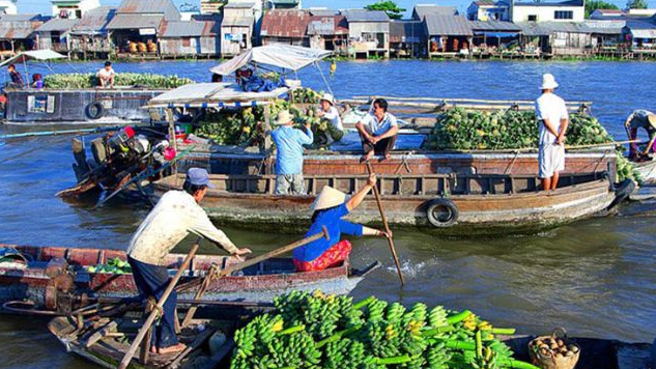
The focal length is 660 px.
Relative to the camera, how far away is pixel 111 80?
23197mm

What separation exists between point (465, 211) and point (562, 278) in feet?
6.32

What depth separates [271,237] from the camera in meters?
11.3

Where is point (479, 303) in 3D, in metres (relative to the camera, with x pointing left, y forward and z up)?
(-1.99, 8.59, -1.56)

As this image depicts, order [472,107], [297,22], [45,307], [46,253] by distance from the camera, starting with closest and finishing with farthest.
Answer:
[45,307] < [46,253] < [472,107] < [297,22]

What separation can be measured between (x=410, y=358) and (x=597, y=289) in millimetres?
4620

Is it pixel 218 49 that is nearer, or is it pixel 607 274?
pixel 607 274

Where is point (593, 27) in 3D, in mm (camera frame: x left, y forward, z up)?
(-21687, 52866, 12836)

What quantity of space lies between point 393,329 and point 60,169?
14.2 meters

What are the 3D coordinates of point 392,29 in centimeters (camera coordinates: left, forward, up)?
(-532, 5416, 1283)

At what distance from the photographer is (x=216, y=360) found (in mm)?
6154

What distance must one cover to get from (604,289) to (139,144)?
8.71 m

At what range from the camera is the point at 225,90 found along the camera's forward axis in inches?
483

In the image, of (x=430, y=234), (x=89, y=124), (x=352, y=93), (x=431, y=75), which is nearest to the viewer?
(x=430, y=234)

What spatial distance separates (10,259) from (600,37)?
175ft

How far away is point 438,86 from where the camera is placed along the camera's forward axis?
1377 inches

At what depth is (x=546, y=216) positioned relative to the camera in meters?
10.6

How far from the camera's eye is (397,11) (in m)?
65.7

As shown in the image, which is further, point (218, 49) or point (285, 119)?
point (218, 49)

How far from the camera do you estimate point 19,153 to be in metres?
19.5

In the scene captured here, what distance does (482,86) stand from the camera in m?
34.5

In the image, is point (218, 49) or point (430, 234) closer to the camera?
point (430, 234)

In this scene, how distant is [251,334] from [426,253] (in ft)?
16.6
